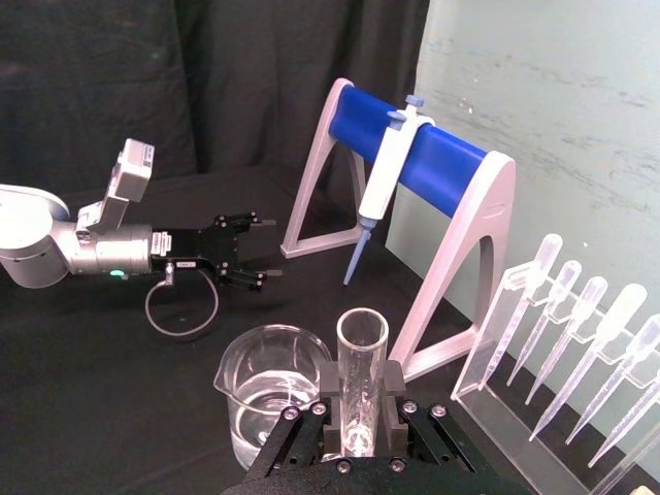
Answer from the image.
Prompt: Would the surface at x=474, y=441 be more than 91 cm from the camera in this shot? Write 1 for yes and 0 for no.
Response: 0

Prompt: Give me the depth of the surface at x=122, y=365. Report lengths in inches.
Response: 18.5 in

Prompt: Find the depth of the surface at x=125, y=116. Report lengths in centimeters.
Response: 75.8 cm

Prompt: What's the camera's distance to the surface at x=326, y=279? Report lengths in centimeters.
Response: 64.2 cm

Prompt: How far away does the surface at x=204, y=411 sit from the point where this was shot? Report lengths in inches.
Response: 17.1 in

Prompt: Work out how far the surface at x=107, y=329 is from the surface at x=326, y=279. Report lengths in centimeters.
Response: 31.0 cm

